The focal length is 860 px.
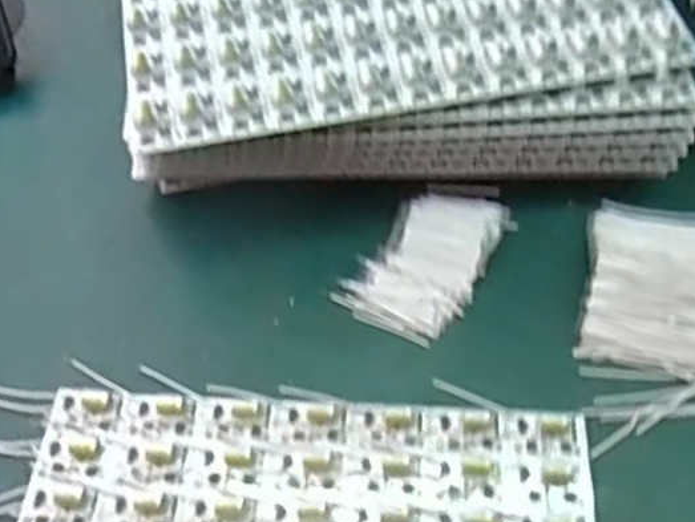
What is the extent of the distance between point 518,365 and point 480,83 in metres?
0.141

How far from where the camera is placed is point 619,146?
0.449m

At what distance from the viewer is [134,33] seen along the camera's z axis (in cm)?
45.2

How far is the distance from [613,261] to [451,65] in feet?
0.417

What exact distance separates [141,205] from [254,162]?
7.7cm

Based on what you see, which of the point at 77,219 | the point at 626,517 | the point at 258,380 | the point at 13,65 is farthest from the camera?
the point at 13,65

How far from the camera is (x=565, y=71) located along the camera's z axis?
1.410ft

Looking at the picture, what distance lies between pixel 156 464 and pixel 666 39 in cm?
32.8

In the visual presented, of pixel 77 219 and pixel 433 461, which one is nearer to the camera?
pixel 433 461

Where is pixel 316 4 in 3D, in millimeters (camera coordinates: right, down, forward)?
(-17, -139, 462)

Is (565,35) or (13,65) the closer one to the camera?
(565,35)

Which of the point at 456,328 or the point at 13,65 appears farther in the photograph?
the point at 13,65

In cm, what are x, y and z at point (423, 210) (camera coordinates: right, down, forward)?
(4.1, -2.7, 45.8)

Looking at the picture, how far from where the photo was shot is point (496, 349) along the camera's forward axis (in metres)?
0.420

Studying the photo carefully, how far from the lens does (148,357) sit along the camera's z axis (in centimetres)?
42.2

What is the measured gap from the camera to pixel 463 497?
376 mm

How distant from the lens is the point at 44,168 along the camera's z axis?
512 millimetres

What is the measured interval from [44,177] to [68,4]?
0.585ft

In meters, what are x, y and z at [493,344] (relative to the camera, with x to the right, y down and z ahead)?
(0.071, 0.041, 0.422)

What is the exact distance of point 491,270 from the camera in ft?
1.463

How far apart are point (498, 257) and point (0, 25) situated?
332mm

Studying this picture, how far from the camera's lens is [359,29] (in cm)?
44.9

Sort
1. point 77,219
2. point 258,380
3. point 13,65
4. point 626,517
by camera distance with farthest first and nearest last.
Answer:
1. point 13,65
2. point 77,219
3. point 258,380
4. point 626,517
